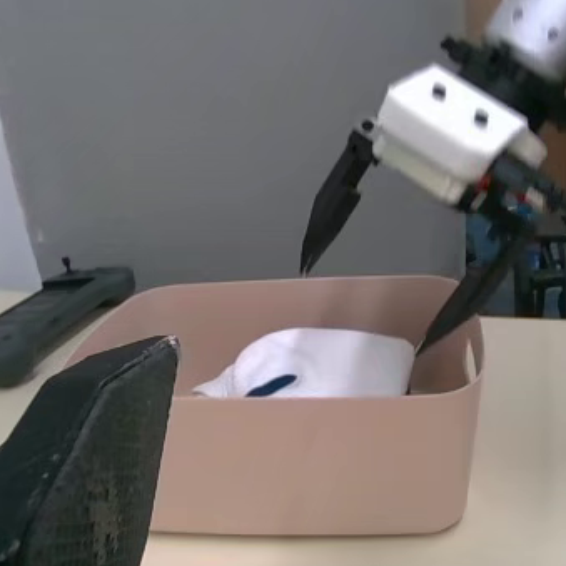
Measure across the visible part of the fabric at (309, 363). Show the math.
Physical span ≈ 10.9 cm
Edges: (232, 363), (411, 363)
Apparent span = 411 − 232 = 179 px
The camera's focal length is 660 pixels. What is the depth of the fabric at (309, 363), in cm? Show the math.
Distance from the camera = focal length × physical span ÷ apparent span = 660 × 10.9 ÷ 179 = 40.2 cm
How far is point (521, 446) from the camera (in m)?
0.418
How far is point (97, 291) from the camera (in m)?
0.678
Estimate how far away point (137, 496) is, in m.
0.081
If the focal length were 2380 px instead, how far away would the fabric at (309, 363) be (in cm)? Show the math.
Distance from the camera = focal length × physical span ÷ apparent span = 2380 × 10.9 ÷ 179 = 144.9 cm
